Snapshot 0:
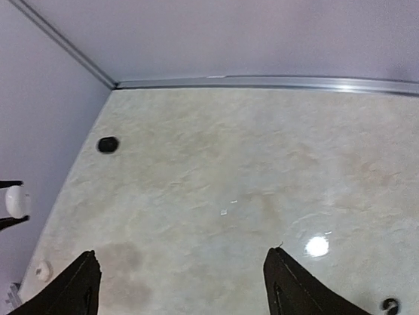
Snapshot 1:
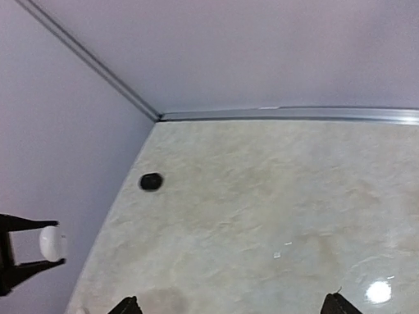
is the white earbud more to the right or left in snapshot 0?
left

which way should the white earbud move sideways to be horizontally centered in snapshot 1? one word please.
right

